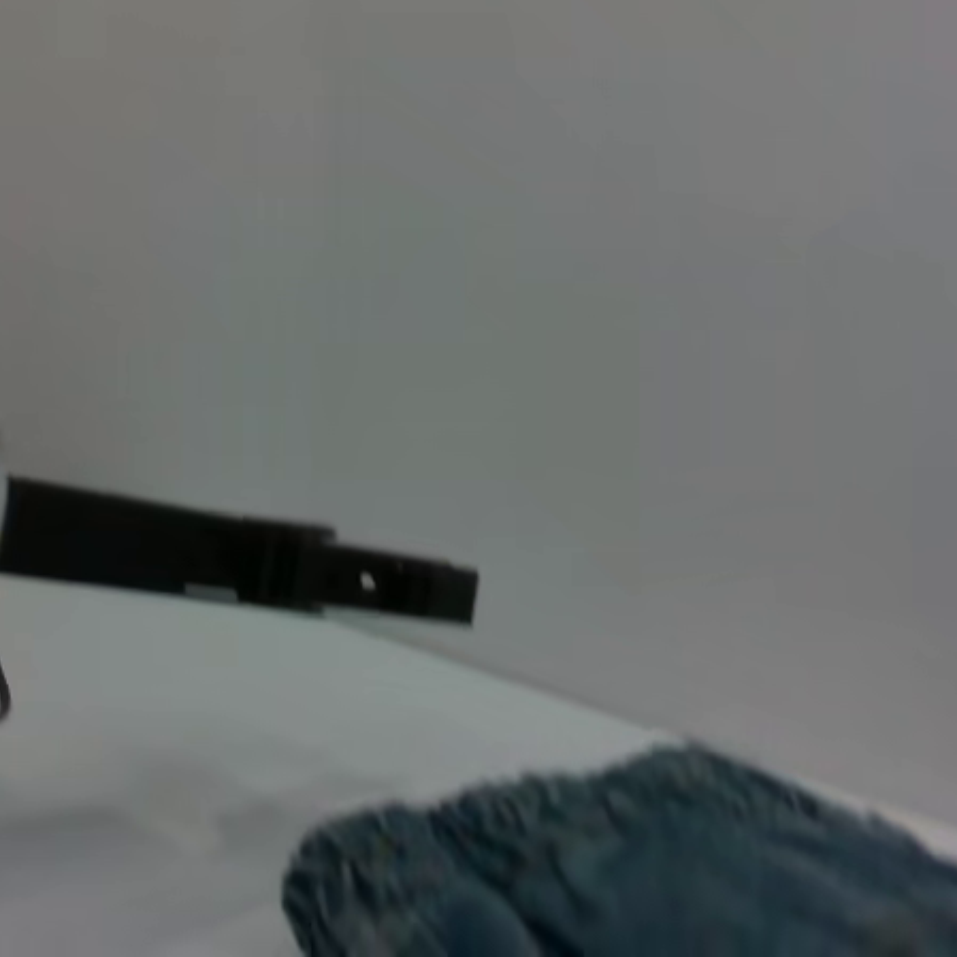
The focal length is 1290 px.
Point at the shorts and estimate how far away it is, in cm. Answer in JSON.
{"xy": [657, 862], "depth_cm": 39.9}
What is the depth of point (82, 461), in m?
0.808
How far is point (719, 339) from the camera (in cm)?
50.5
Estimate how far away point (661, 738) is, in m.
0.539
